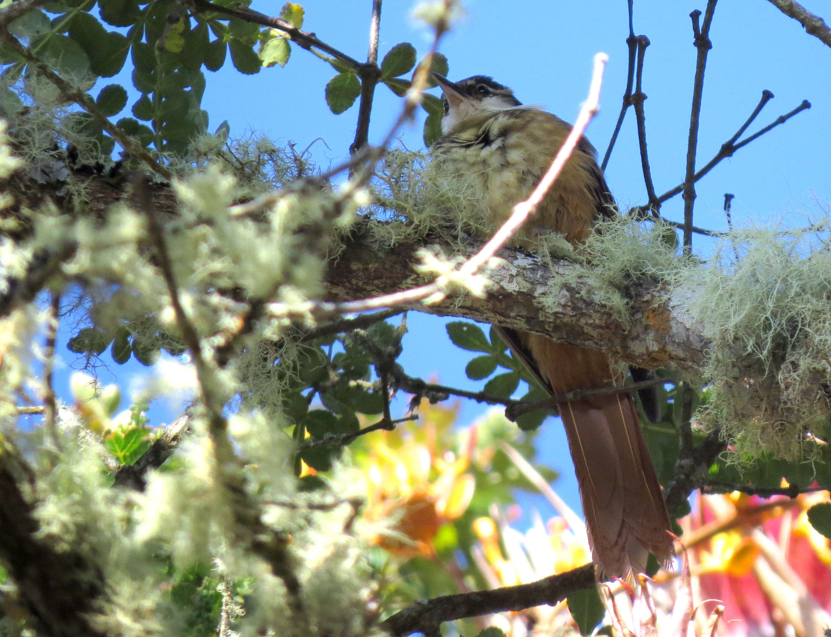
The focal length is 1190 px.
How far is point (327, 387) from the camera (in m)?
0.446
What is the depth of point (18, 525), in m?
0.244
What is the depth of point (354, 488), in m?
0.247
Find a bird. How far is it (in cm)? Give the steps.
Location: (563, 368)
Edges: (484, 77), (642, 572)
Apparent size = √((642 - 484)² + (572 - 77)²) = 520 px
Real size ≈ 19.0 cm
Depth = focal length · real size / apparent size = 1190 · 19.0 / 520 = 43.5 cm
